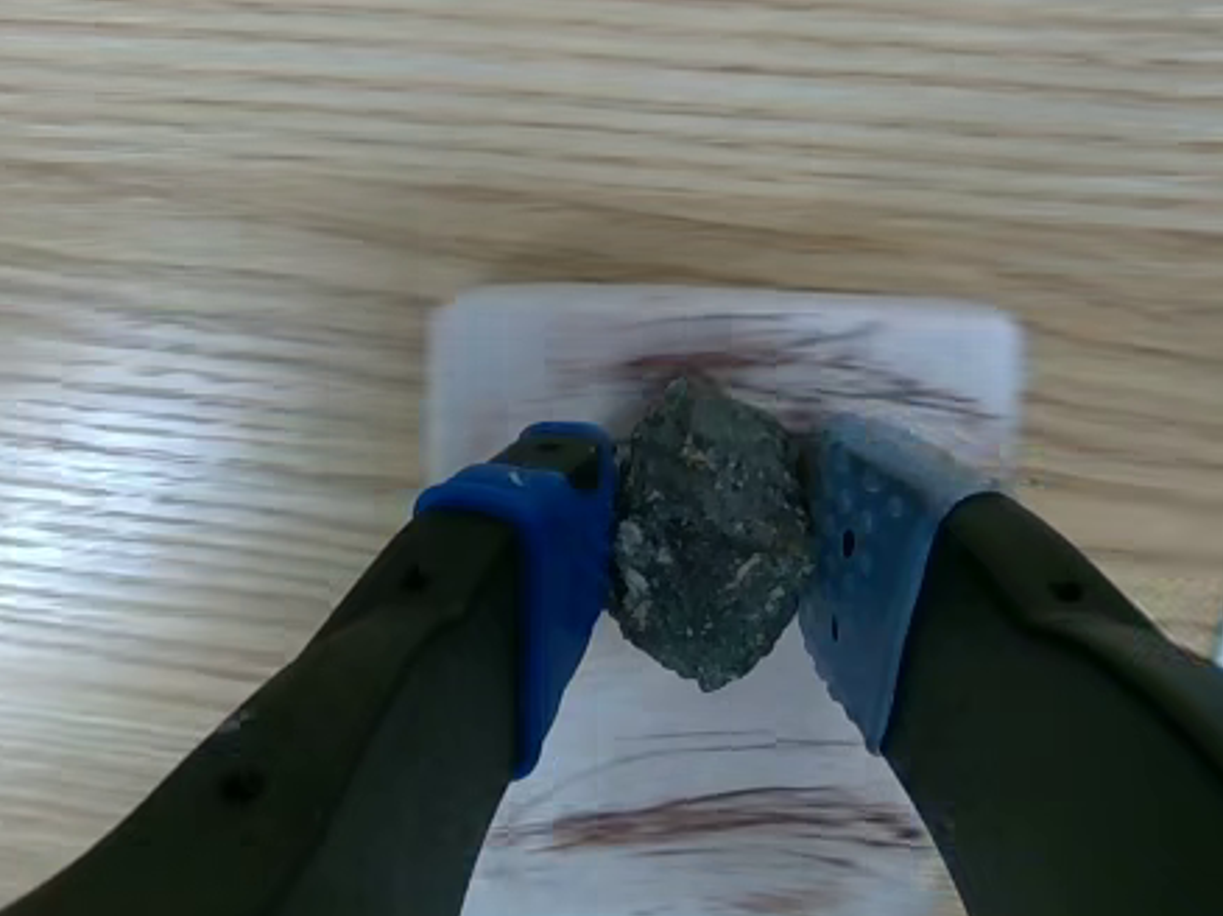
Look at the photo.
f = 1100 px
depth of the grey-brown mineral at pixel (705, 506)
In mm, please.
129 mm.
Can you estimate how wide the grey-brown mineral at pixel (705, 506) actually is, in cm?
2.3 cm.
